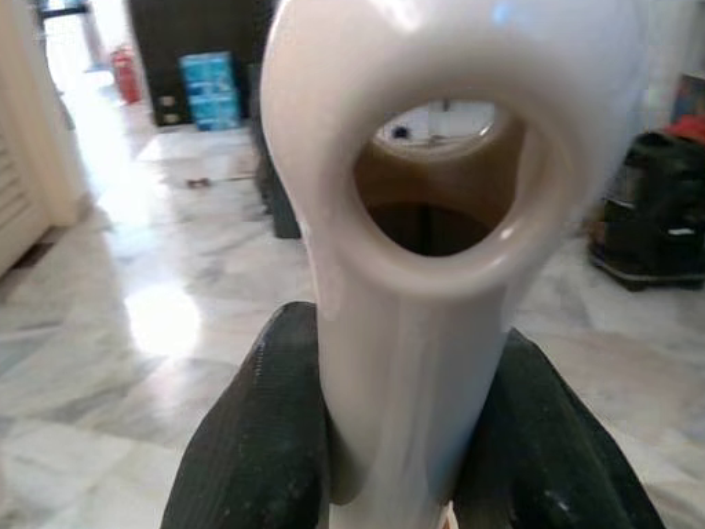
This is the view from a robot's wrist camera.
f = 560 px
How far is the spot at x=424, y=394 from me, looking through this camera?
A: 6.2 cm
B: 10.4 cm
A
What's the depth of the spot at x=585, y=46 in this frame?
A: 2.1 cm
B: 1.3 cm
C: 3.5 cm
D: 5.9 cm
D
Estimate the true distance between the spot at x=493, y=442 and the spot at x=366, y=374.
2.1 cm
